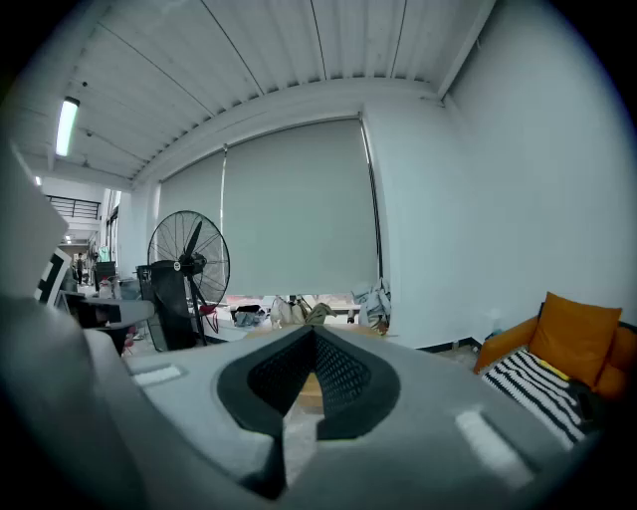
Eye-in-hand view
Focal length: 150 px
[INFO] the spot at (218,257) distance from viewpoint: 90.9 centimeters
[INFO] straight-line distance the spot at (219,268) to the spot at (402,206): 144.8 centimeters
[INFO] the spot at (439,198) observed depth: 103.3 centimeters
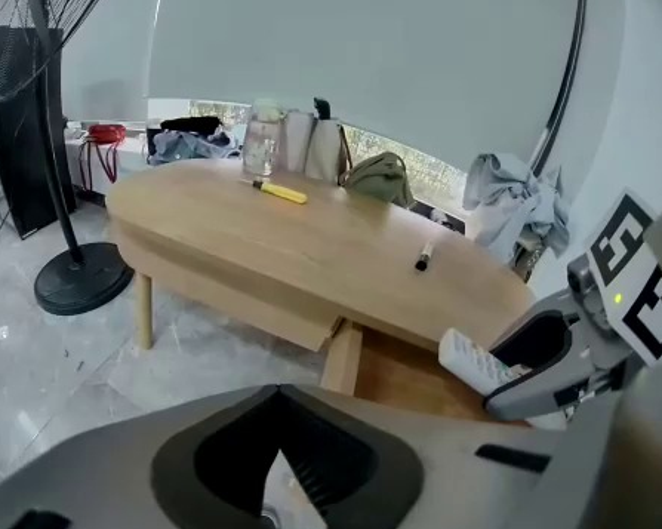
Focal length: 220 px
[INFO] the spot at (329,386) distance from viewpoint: 23.2 centimeters
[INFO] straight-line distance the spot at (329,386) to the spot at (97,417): 56.6 centimeters
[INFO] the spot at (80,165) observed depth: 70.6 centimeters
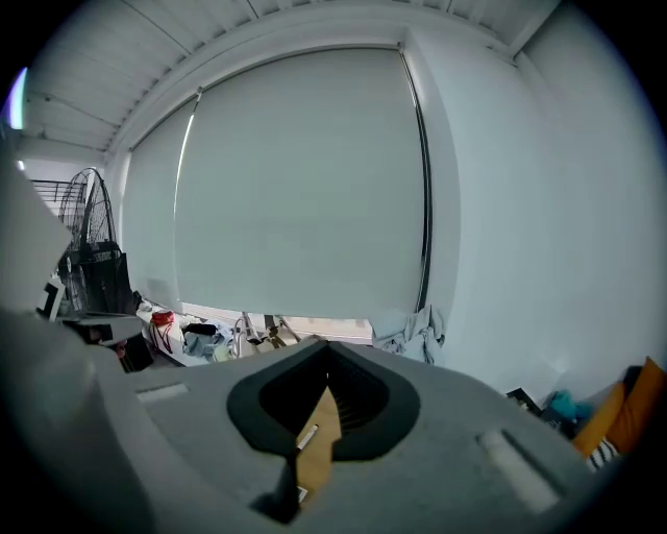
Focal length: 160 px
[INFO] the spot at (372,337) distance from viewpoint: 66.4 centimeters
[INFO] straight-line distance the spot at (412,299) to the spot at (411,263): 21.4 centimeters
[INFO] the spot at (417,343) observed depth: 52.3 centimeters
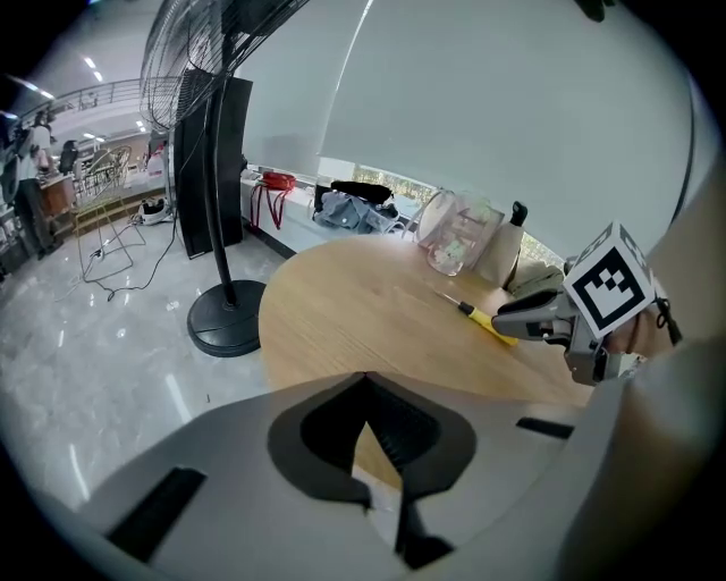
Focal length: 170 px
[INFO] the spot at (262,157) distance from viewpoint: 105.3 centimeters
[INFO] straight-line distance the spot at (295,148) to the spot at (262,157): 44.9 centimeters
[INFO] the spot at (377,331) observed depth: 18.3 centimeters
